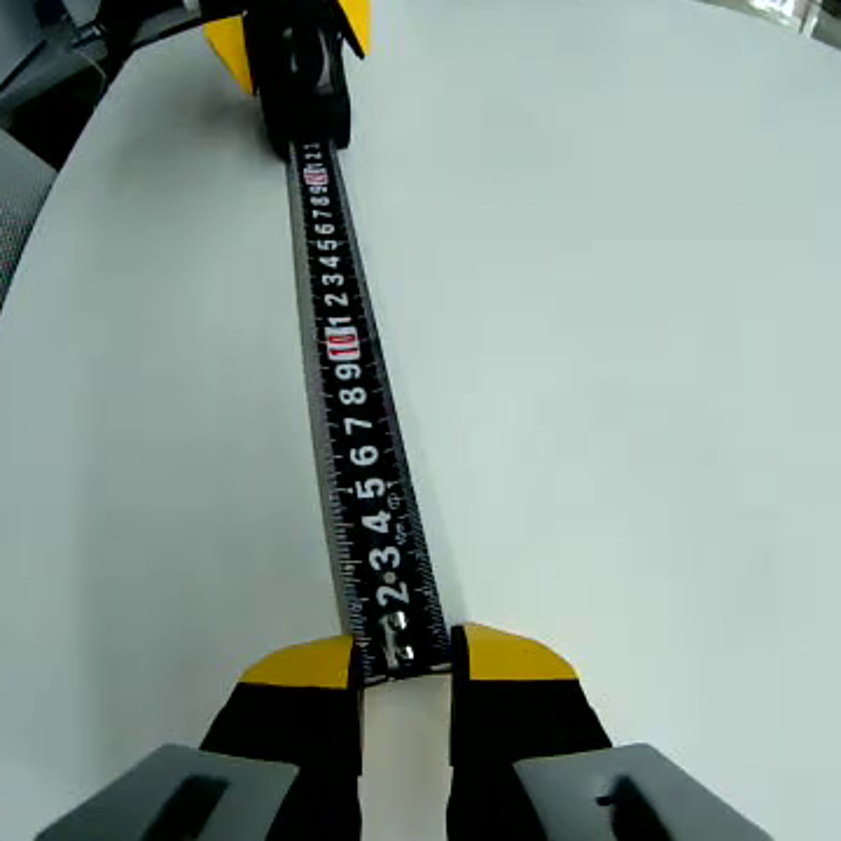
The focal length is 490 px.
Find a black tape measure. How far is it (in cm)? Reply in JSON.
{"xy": [381, 559], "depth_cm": 12.3}
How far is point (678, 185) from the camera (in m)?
0.205
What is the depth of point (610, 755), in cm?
5.1
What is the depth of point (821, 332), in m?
0.162
